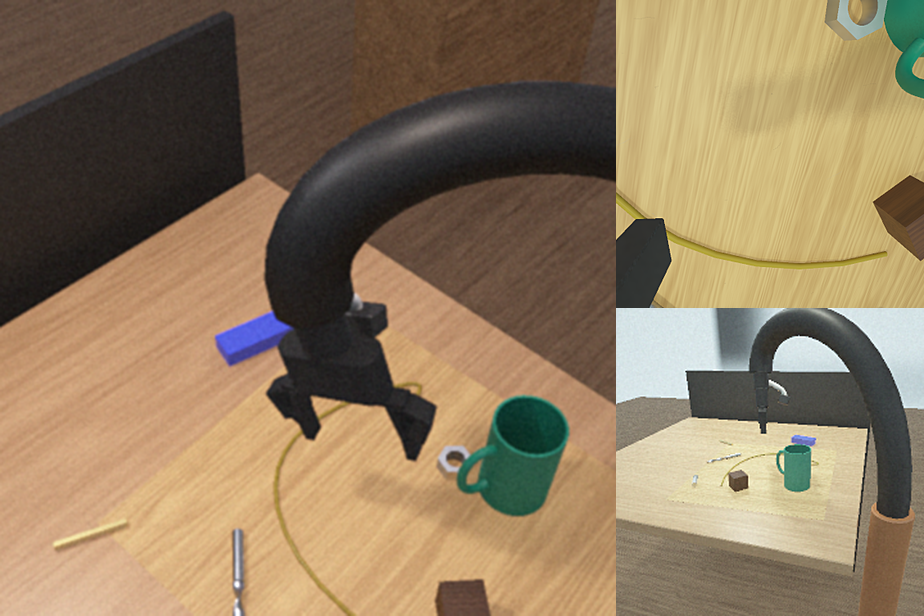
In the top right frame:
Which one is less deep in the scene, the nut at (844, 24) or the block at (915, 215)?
The nut is nearer the lens.
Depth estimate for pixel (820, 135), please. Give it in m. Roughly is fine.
About 0.21 m.
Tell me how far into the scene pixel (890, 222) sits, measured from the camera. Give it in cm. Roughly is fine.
It's 24 cm away.
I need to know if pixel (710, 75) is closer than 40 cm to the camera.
yes
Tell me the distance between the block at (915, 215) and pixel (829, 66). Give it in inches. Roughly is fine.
It's about 5 in.
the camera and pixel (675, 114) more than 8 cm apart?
yes
